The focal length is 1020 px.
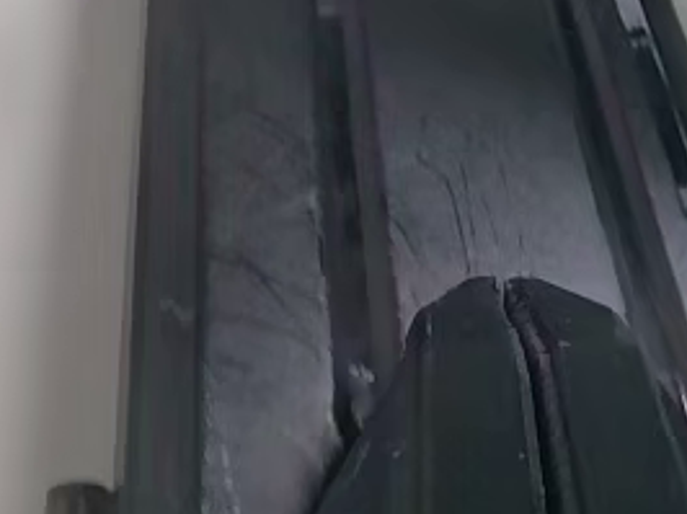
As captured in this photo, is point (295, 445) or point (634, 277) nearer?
point (295, 445)

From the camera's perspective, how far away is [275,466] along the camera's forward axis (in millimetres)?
86

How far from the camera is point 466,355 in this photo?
8.3cm

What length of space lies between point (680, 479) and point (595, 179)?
0.059 m

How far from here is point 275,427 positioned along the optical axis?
0.290ft

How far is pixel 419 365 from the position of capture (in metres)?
0.084

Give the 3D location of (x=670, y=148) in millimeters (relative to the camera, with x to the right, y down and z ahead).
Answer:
(40, -13, 124)

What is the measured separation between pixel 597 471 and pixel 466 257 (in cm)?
4.4

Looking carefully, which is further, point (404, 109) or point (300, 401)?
point (404, 109)

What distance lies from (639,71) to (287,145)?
51 mm

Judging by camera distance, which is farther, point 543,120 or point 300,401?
point 543,120

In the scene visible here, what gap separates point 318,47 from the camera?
118mm

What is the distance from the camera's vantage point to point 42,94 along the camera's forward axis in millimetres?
137

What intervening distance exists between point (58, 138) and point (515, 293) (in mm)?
68

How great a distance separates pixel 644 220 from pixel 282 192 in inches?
1.67

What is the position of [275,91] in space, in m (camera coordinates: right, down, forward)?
(-0.007, -0.018, 0.112)

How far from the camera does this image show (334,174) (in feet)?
0.355

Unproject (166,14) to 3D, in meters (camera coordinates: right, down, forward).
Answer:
(-0.020, -0.027, 0.116)

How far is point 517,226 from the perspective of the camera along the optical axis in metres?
0.111

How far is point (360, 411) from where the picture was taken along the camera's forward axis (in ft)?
0.301
